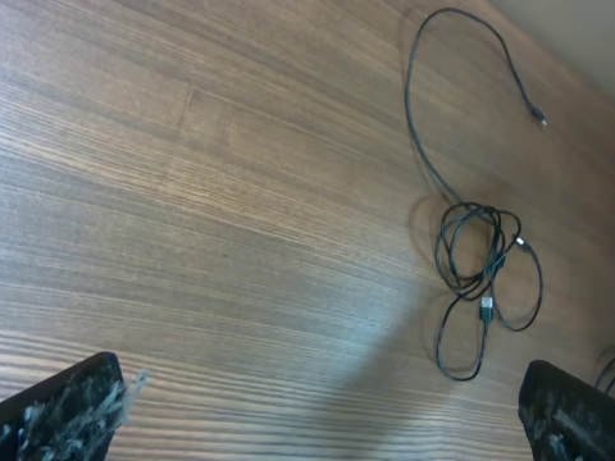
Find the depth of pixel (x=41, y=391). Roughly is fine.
In this image, the depth of pixel (x=41, y=391) is roughly 3 inches.
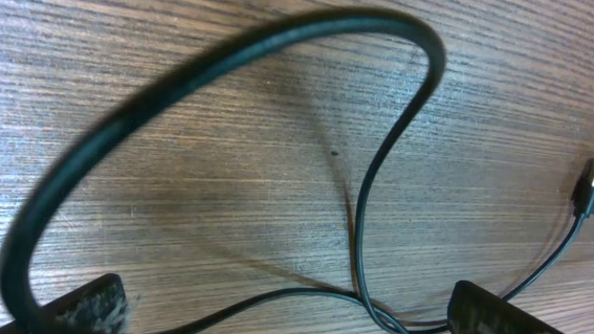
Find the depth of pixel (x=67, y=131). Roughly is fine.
In this image, the depth of pixel (x=67, y=131) is roughly 4 inches.
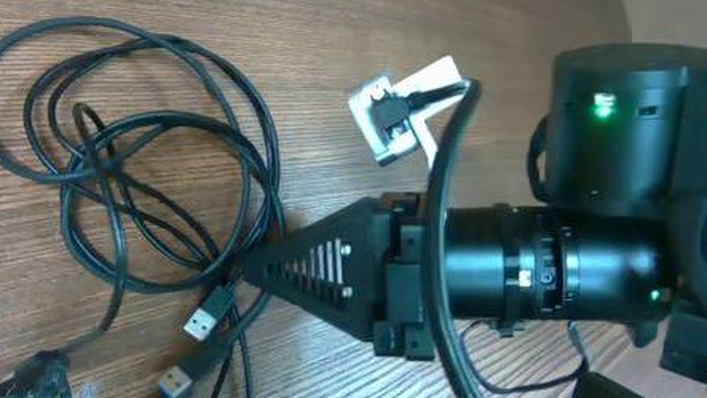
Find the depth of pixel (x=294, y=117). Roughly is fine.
In this image, the depth of pixel (x=294, y=117) is roughly 13 inches.
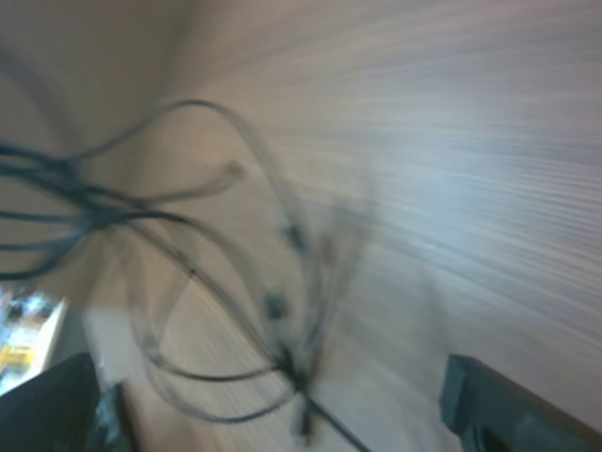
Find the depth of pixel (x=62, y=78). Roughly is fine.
In this image, the depth of pixel (x=62, y=78) is roughly 30 inches.
